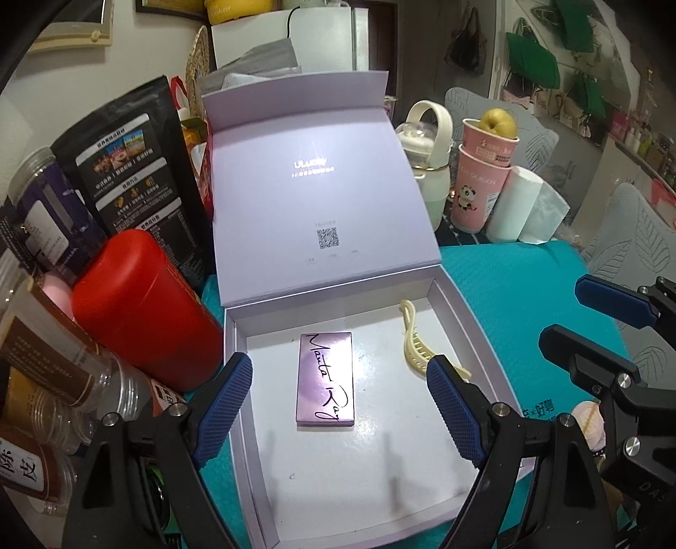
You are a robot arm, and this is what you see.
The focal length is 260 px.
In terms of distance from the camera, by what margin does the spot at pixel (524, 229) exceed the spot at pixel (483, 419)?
28.9 cm
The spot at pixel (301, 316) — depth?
25.8 cm
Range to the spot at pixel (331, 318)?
27.5 cm
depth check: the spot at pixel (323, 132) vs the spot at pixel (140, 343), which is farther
the spot at pixel (323, 132)
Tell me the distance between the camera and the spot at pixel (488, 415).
6.7 cm
